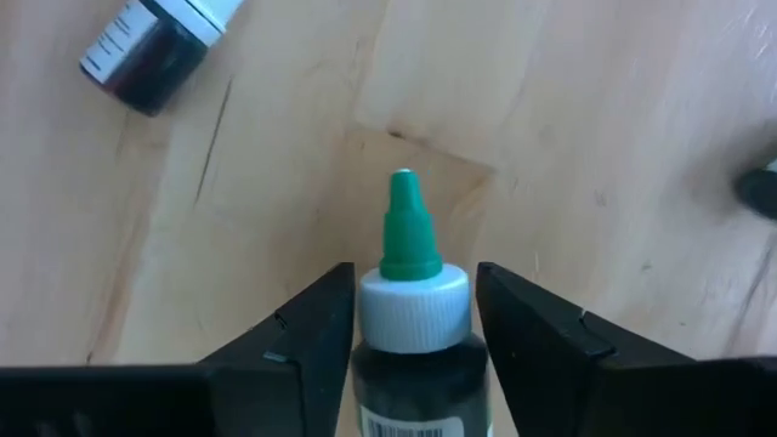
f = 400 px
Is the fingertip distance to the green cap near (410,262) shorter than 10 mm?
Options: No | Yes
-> No
